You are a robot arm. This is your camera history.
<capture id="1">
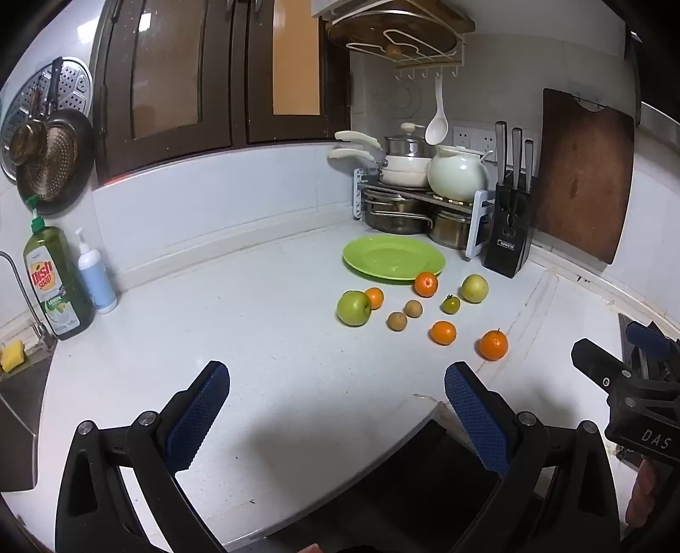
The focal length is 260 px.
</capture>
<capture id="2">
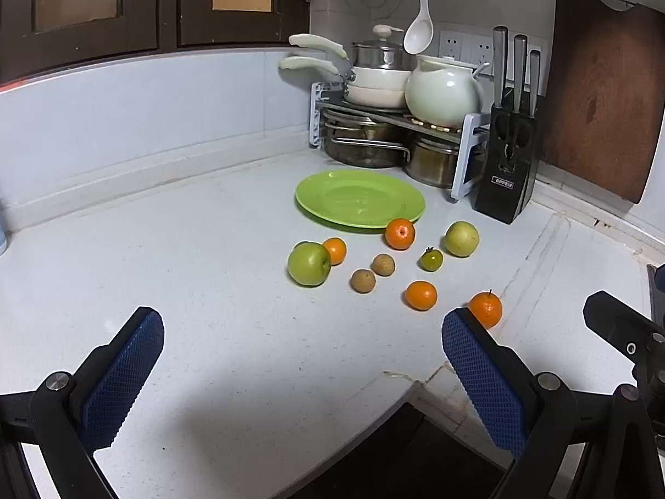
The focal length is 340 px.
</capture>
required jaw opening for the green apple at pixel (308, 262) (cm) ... 5.0
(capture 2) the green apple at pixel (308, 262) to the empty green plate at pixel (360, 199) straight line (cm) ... 25.1
